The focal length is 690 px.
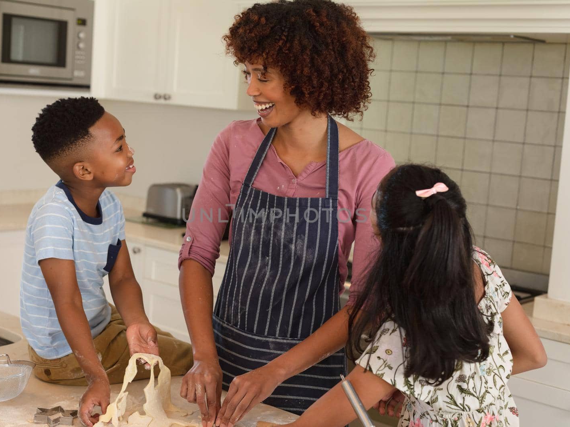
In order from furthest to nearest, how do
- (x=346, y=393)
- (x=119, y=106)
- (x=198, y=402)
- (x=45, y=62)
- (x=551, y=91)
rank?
(x=119, y=106)
(x=45, y=62)
(x=551, y=91)
(x=198, y=402)
(x=346, y=393)

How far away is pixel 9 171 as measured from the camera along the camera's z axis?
3.65 m

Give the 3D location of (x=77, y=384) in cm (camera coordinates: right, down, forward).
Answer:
(-41, 34, 138)

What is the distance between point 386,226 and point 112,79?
2660 mm

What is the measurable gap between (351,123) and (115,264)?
179cm

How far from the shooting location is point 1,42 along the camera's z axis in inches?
119

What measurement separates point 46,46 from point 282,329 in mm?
2264

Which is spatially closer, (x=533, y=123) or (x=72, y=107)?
(x=72, y=107)

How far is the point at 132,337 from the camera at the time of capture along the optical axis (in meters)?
1.38

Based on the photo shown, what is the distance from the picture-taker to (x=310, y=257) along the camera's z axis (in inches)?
57.1

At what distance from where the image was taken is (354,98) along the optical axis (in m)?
1.45

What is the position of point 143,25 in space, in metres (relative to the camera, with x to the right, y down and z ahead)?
(-0.68, -0.90, 3.30)

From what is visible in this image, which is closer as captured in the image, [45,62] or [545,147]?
[545,147]

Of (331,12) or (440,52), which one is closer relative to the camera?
(331,12)

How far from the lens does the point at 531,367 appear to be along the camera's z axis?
1.30 m

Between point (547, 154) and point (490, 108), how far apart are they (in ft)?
0.94

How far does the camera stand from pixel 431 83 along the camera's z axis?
2.86 metres

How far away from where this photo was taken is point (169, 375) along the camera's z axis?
1319 mm

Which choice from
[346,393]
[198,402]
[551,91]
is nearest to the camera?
[346,393]

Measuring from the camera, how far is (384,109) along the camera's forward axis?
3.02 m

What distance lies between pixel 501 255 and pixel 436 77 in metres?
0.76

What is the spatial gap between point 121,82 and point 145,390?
2447 millimetres

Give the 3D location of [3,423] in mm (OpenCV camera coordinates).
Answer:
(-485, 363, 1188)
